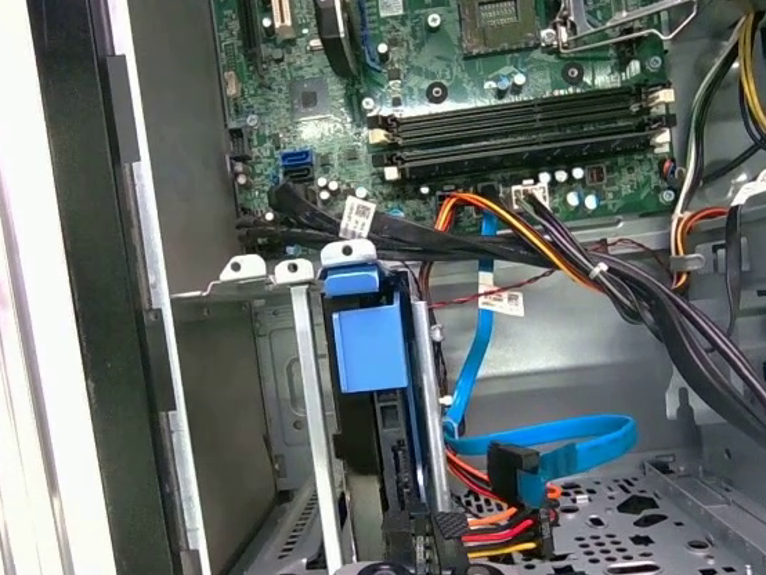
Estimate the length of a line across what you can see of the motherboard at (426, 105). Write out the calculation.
Real size ≈ 24.1 cm
Edges: (226, 105), (669, 105)
Size in the image = 669 − 226 = 443 px
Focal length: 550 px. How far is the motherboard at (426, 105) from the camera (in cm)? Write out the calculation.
Distance from the camera = focal length × real size / size in the image = 550 × 24.1 / 443 = 29.9 cm
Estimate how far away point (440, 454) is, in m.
0.19
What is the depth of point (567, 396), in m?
0.33
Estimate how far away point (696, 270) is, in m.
0.27
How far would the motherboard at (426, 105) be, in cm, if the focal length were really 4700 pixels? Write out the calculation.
Distance from the camera = focal length × real size / size in the image = 4700 × 24.1 / 443 = 255.7 cm
